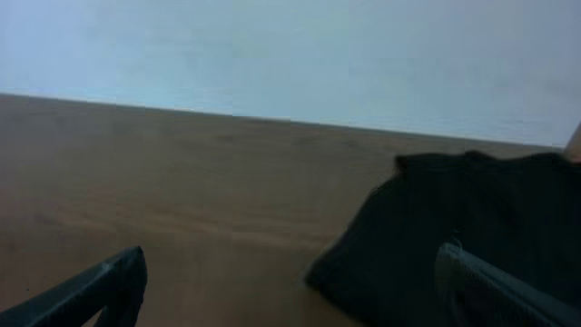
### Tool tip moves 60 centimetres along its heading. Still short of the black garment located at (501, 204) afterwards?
No

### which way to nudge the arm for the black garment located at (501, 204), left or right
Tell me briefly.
Right, judging by the image.

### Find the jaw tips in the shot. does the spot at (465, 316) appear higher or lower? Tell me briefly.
In the shot, the spot at (465, 316) appears lower than the jaw tips.

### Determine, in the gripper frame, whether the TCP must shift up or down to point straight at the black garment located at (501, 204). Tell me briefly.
It's down in the gripper's frame.

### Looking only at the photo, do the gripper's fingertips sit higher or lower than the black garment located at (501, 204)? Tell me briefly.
The gripper's fingertips are lower in the photo.

